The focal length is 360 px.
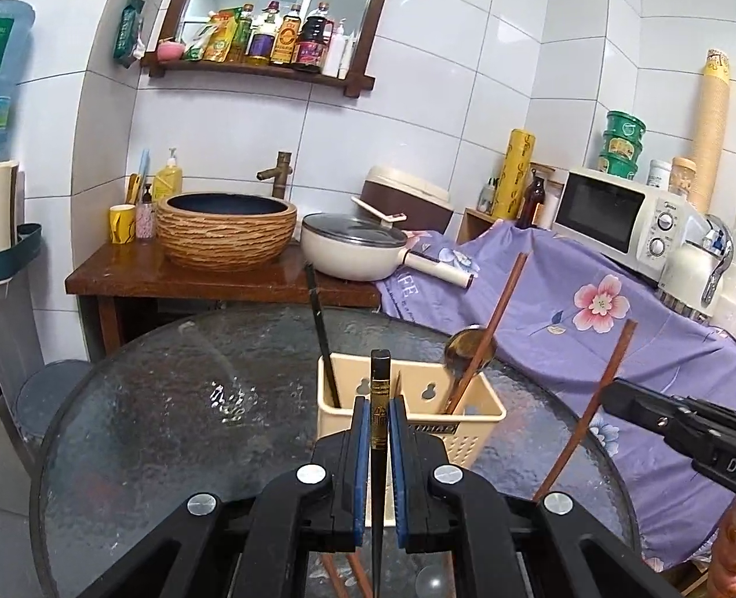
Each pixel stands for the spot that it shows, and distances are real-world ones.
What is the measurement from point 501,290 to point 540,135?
773 millimetres

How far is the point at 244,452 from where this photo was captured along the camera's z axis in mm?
356

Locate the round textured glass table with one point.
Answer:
[162, 417]

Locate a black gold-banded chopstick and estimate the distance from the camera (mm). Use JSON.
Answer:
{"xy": [381, 388], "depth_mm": 121}

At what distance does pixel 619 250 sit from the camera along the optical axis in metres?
0.821

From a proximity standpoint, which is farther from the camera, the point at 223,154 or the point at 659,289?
the point at 223,154

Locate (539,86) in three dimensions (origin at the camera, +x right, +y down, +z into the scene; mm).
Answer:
(721, -927, 1197)

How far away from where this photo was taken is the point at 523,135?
3.713 feet

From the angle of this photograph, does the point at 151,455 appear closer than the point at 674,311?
Yes

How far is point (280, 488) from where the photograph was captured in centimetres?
7.1

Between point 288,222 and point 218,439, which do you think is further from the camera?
point 288,222

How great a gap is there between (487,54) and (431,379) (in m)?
1.406

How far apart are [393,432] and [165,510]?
303 mm

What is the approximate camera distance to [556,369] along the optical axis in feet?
2.389

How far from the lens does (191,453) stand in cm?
33.3

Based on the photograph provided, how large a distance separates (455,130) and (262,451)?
129.0 centimetres

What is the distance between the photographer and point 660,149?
35.67 inches

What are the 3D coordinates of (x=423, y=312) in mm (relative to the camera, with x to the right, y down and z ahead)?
(142, 33, 898)

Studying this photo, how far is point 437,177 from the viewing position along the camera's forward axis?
1.306 meters

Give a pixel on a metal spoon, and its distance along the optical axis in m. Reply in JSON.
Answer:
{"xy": [469, 350], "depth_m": 0.285}
